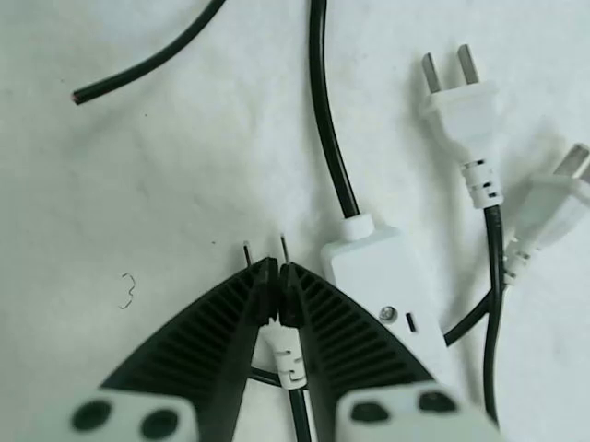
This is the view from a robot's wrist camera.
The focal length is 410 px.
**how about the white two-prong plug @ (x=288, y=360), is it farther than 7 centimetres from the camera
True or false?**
true

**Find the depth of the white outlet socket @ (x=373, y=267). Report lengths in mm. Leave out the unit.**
134

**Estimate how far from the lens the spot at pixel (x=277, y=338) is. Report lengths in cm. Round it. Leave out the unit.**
15

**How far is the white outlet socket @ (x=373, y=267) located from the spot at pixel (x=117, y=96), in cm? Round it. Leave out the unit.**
10

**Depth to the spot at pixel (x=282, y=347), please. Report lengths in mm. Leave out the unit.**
150

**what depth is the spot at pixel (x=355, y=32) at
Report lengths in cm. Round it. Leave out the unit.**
14

